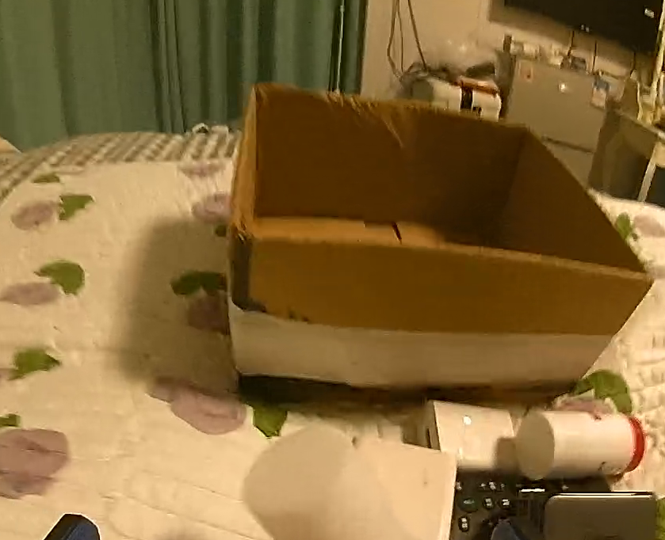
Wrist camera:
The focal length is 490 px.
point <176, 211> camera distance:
38.6 cm
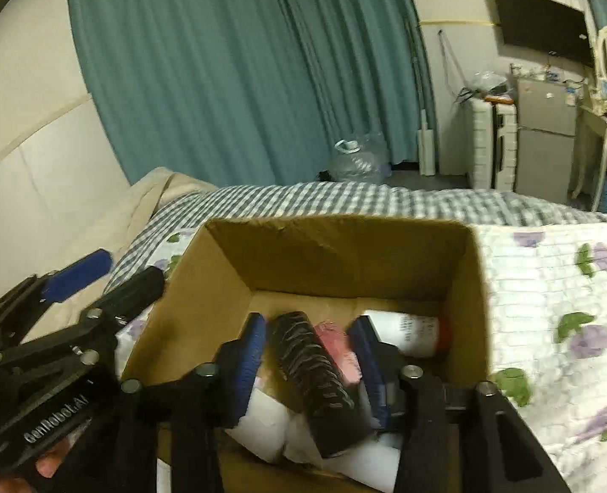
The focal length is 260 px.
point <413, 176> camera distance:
199.4 cm
